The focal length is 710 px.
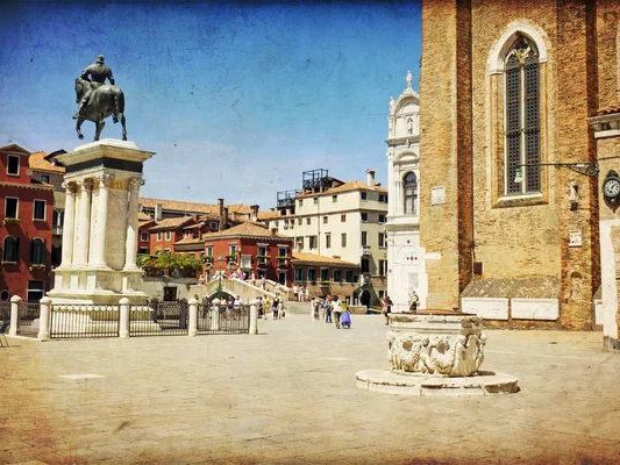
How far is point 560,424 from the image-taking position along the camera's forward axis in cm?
769

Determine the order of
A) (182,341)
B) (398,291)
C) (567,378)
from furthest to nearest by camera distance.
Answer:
(398,291), (182,341), (567,378)

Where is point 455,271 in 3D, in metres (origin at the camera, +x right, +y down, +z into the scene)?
(5.69, 1.53, 27.80)

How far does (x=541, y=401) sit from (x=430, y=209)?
65.1ft

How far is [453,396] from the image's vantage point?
950 cm

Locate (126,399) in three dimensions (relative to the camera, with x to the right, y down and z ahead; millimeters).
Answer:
(-2390, 2171, 9171)

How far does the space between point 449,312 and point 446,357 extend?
28.4 inches

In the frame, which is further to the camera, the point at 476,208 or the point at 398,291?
the point at 398,291

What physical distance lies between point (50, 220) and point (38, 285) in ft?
15.4

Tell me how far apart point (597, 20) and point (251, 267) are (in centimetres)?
4923

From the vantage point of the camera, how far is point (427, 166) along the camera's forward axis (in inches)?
1147

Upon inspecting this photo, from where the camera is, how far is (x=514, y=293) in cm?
2652

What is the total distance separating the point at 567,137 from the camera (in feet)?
83.1

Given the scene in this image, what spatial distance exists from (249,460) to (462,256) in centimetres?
2314

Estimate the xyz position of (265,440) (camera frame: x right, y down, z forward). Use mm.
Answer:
(-419, 1966, 6694)

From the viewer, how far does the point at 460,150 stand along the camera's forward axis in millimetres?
28446

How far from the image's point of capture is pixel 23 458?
5811 mm

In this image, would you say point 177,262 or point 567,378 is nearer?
point 567,378

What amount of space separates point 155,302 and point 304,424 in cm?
1765

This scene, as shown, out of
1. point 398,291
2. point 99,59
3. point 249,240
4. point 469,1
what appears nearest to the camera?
point 99,59

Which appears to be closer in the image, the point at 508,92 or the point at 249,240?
the point at 508,92

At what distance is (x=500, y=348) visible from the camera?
63.6 ft

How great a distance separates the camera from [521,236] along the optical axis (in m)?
27.3
